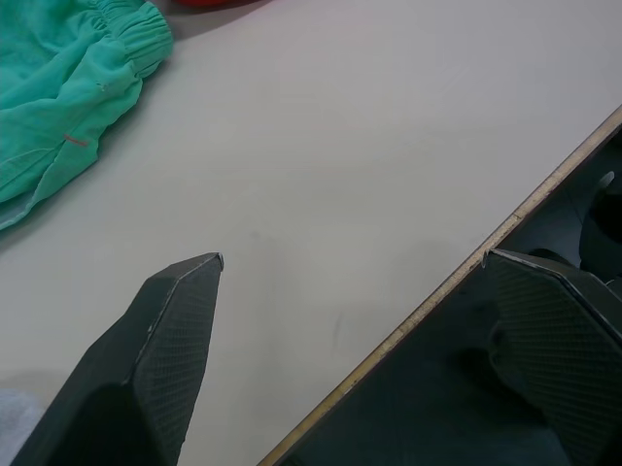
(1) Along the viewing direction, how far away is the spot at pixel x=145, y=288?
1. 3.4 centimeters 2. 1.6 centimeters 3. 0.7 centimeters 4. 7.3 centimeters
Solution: 4
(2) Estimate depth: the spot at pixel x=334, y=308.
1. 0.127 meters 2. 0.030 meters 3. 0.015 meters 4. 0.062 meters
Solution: 1
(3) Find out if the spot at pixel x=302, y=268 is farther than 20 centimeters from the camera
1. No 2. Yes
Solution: 1
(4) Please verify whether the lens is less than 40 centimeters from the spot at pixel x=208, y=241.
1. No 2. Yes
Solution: 2
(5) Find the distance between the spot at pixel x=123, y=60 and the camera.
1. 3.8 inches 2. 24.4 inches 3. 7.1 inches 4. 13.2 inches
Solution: 3
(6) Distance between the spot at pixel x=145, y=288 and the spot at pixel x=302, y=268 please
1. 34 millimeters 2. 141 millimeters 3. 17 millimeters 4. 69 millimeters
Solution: 4
